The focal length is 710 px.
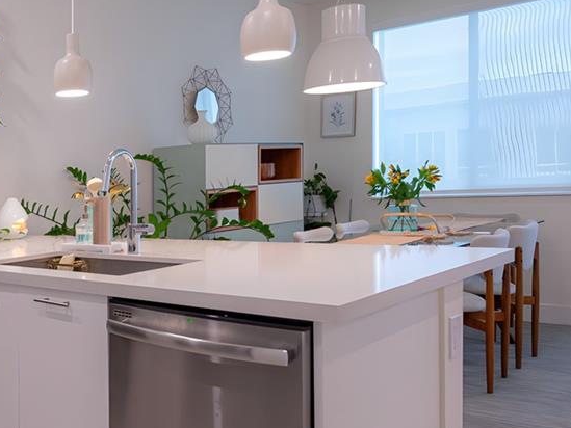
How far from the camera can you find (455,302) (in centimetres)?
224

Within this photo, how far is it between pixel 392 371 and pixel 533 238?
10.7 ft

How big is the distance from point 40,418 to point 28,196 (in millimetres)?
2342

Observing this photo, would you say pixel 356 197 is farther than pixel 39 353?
Yes

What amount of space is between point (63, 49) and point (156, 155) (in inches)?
44.8

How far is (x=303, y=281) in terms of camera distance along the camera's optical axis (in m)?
1.91

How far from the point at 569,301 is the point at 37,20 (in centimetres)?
443

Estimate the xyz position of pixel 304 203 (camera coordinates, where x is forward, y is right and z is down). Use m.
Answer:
(6.93, 0.11, -0.09)

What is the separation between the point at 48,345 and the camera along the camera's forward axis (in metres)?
2.07

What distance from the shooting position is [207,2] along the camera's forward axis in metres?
5.78

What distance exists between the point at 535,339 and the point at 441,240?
3.97 feet

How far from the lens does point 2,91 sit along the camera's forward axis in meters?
3.98

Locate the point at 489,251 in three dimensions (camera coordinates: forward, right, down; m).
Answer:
(2.52, 0.59, 0.12)

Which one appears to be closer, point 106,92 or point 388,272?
point 388,272

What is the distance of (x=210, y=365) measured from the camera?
67.1 inches

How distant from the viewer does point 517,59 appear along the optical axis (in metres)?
6.28

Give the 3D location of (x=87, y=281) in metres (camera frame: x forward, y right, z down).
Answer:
(1.94, -0.55, 0.19)

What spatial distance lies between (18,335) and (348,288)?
3.53 ft

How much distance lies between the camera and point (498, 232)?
15.0ft

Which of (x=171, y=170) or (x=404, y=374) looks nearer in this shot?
(x=404, y=374)

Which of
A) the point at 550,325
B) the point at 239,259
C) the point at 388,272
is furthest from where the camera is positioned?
the point at 550,325

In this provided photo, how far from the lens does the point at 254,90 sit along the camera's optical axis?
6.36m

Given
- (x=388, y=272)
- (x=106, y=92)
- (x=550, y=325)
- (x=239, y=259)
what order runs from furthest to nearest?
(x=550, y=325)
(x=106, y=92)
(x=239, y=259)
(x=388, y=272)
